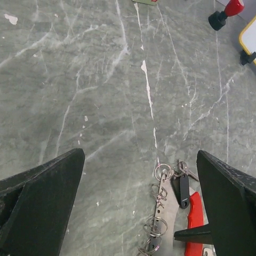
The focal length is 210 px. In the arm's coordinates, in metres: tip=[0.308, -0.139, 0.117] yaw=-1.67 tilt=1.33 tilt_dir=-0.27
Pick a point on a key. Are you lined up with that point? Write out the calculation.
Key: pixel (183, 191)
Going straight down, the gripper lands at: (92, 177)
Error right in the picture ≈ 0.133 m
Error up in the picture ≈ -0.005 m
Picture right, in the arm's axes = (cos(yaw), sin(yaw)) = (cos(-1.67), sin(-1.67)) = (-0.099, -0.995)
Picture up, in the arm's axes = (-sin(yaw), cos(yaw)) = (0.995, -0.099)
Move = error right × picture right + error up × picture up = 0.133 × (-0.099, -0.995) + (-0.005) × (0.995, -0.099) = (-0.018, -0.132) m
New position = tip + move = (0.308, -0.139) + (-0.018, -0.132) = (0.290, -0.271) m
Length of the move = √((-0.018)² + (-0.132)²) = 0.133 m
Lined up (within 0.02 m)? 0.133 ≥ 0.02, so no
